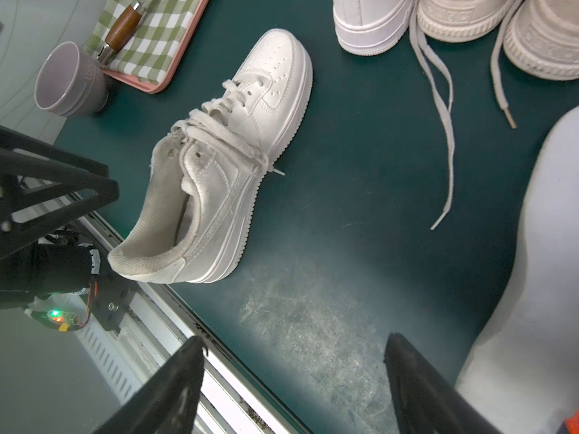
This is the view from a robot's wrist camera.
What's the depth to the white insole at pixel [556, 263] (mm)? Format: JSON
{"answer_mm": 168}

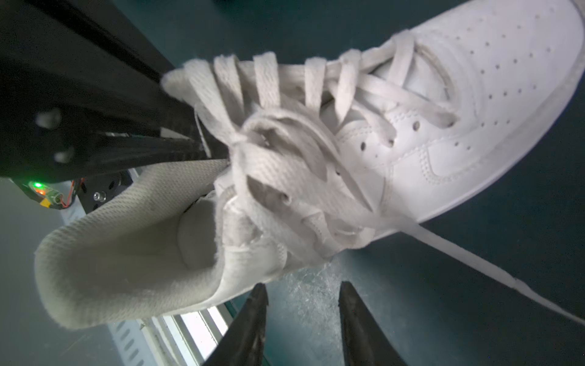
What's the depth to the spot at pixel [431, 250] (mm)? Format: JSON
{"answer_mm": 148}

